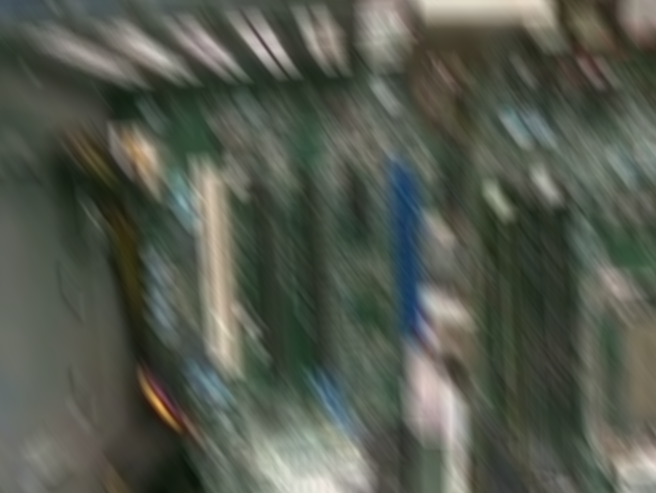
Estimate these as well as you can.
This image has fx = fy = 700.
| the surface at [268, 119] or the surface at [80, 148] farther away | the surface at [268, 119] |
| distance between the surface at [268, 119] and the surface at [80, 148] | 87 mm |
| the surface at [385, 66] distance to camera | 299 mm |
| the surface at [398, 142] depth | 303 mm |
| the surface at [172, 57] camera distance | 259 mm |
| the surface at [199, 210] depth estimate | 307 mm |
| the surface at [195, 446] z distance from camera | 316 mm |
